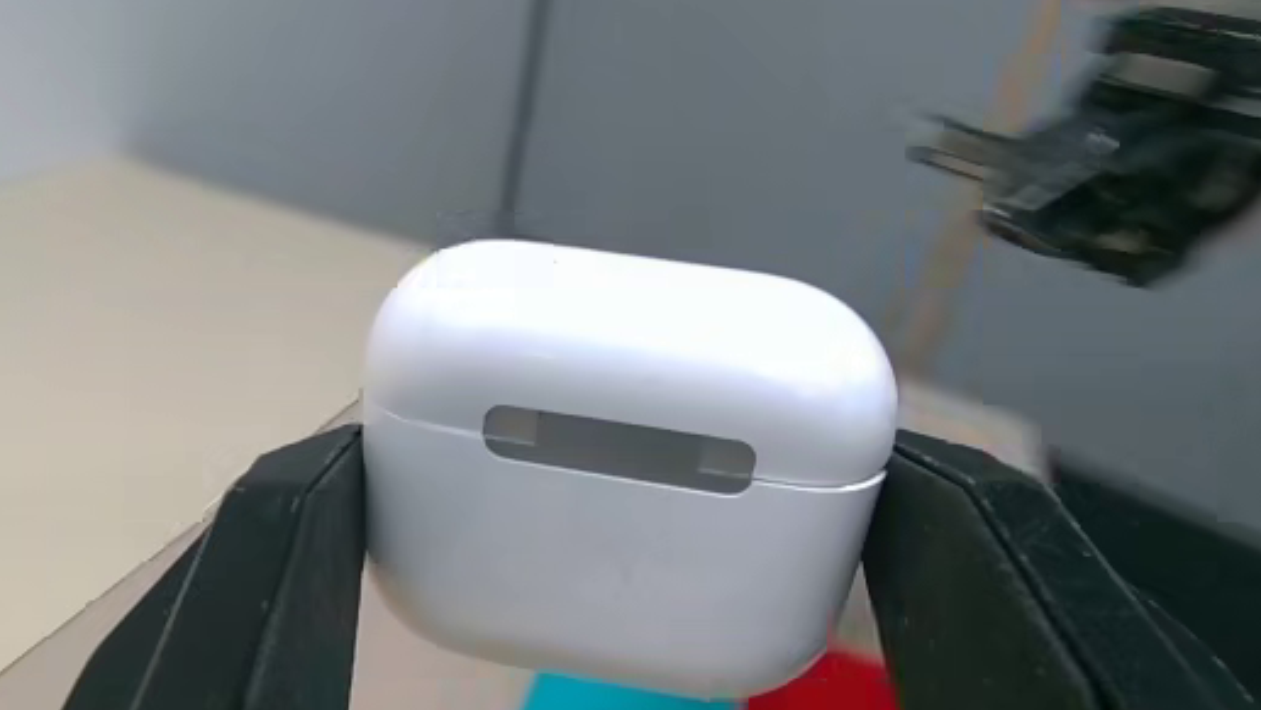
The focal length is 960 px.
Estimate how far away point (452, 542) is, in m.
0.094
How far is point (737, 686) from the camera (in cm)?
9.6
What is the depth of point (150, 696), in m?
0.062
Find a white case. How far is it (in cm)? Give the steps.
Position in the image: (625, 452)
Endpoints: (364, 435), (871, 504)
Span in pixels = sqrt((871 - 364)**2 + (504 - 435)**2) = 512 px
Physical span ~ 4.8 cm
Depth = focal length * physical span / span in pixels = 960 * 4.8 / 512 = 9.0 cm
